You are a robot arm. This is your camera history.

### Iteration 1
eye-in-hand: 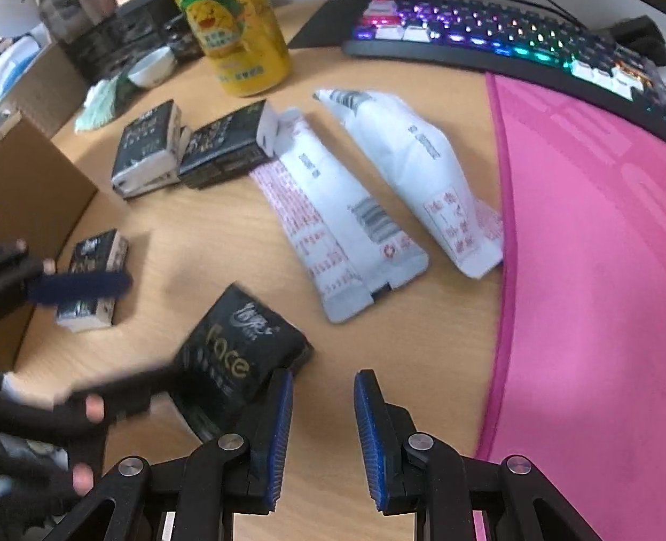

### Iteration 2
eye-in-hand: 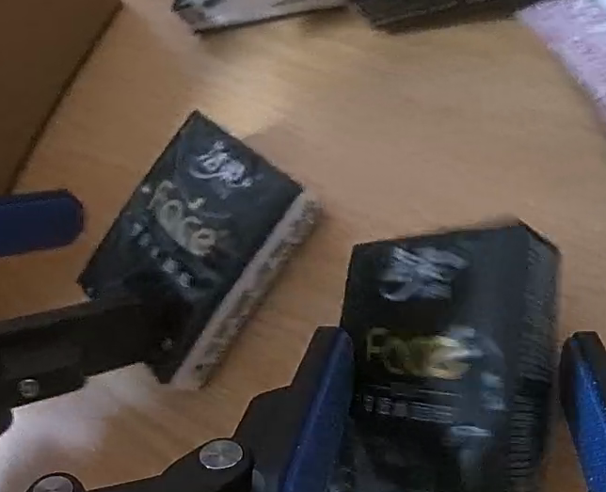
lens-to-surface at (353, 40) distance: 0.18 metres
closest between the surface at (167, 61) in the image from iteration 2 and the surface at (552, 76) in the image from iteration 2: the surface at (552, 76) in the image from iteration 2
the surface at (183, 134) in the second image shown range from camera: 0.16 metres
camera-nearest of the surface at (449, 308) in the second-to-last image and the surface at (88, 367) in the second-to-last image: the surface at (449, 308) in the second-to-last image
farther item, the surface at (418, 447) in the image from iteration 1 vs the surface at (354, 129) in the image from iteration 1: the surface at (354, 129) in the image from iteration 1
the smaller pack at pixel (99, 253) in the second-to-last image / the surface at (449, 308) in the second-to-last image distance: 0.21 metres
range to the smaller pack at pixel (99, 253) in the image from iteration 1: 0.18 metres
